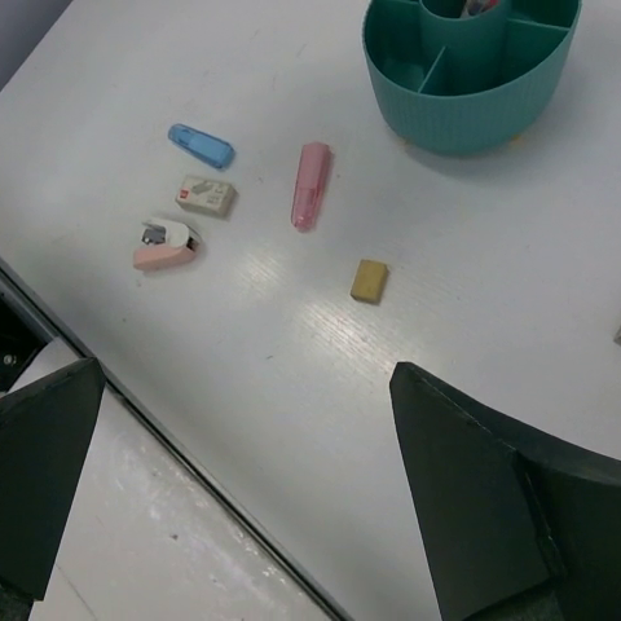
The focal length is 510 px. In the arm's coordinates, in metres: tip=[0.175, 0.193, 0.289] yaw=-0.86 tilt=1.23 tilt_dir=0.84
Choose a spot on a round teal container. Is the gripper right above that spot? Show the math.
Round teal container: pixel (461, 83)
Spot straight below the gripper: (385, 443)
Gap right in the picture ≈ 0.089 m
Gap up in the picture ≈ 0.265 m
Picture right, in the arm's axes = (cos(yaw), sin(yaw)) = (cos(-0.86), sin(-0.86)) = (0.652, -0.758)
Picture up, in the arm's axes = (-sin(yaw), cos(yaw)) = (0.758, 0.652)
Move = gap right × picture right + gap up × picture up = 0.089 × (0.652, -0.758) + 0.265 × (0.758, 0.652) = (0.259, 0.105) m
New position = tip + move = (0.175, 0.193) + (0.259, 0.105) = (0.434, 0.298) m
Distance to move = √(0.259² + 0.105²) = 0.279 m
Lined up (within 0.02 m)? 0.279 ≥ 0.02, so no
